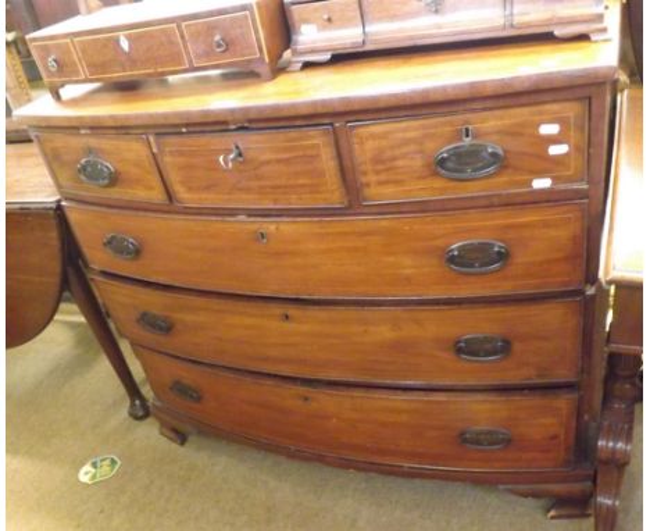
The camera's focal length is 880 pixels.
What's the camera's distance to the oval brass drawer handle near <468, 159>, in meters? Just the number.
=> 1.17
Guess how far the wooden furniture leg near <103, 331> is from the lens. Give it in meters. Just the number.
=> 1.81
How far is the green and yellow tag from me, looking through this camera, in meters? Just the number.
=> 1.87
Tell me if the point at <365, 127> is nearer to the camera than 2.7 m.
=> Yes
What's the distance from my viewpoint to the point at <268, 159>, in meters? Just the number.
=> 1.25
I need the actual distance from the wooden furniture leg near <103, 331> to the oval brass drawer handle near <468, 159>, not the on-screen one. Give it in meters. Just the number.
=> 0.95
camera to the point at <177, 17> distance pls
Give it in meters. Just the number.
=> 1.28
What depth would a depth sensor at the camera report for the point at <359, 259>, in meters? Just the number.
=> 1.31
